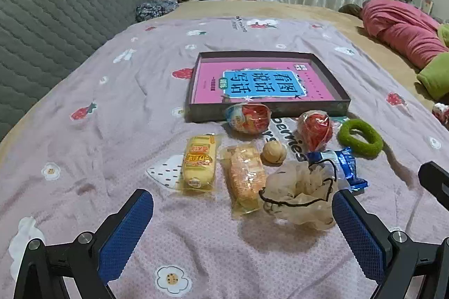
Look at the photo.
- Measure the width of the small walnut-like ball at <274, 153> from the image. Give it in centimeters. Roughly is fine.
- 3 centimeters
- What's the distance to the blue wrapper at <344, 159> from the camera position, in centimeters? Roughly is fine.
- 26 centimeters
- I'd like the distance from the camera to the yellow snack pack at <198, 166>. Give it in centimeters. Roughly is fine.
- 25 centimeters
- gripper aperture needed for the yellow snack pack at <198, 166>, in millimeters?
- 40 millimeters
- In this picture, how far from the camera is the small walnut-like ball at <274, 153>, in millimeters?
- 285 millimeters
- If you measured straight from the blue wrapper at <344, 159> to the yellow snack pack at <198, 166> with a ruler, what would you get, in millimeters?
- 188 millimeters
